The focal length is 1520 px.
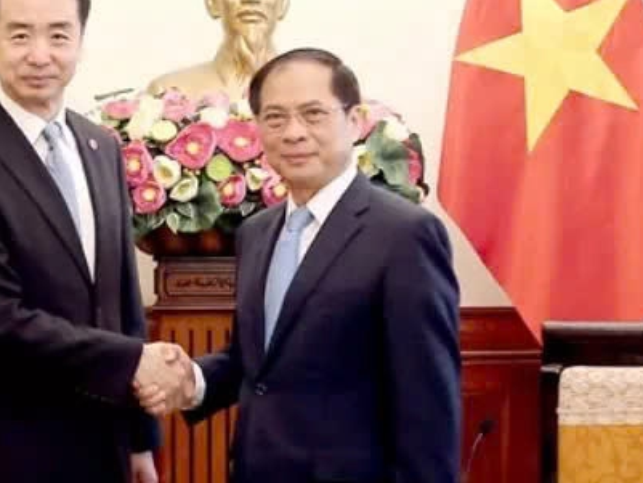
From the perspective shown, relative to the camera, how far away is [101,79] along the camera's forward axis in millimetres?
4614

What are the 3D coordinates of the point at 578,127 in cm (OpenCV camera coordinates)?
(69, -30, 418)

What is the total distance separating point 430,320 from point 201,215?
1.40m

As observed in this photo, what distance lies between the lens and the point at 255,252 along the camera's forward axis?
2.38 m

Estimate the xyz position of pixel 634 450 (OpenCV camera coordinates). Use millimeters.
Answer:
(590, 395, 2907)

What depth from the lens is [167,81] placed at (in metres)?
3.97

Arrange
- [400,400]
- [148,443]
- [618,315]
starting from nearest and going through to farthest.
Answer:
[400,400] → [148,443] → [618,315]

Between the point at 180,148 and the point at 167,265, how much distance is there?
0.37m

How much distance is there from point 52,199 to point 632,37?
235 centimetres

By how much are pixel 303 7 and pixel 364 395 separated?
8.57 ft

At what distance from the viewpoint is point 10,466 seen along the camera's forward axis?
2249 mm

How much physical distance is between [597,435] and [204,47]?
2.15 meters

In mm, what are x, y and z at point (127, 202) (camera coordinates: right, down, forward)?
(-320, -64, 2492)

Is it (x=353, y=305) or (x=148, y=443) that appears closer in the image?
(x=353, y=305)

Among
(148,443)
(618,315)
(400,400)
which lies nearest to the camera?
(400,400)

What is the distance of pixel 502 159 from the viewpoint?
13.8ft

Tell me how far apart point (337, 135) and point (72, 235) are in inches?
17.2

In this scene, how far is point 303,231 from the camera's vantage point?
2288 mm

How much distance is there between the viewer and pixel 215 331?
3.69 m

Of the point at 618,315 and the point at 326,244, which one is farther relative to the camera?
the point at 618,315

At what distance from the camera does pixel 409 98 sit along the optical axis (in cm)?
467

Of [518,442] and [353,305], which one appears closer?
[353,305]

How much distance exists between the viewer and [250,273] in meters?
2.35
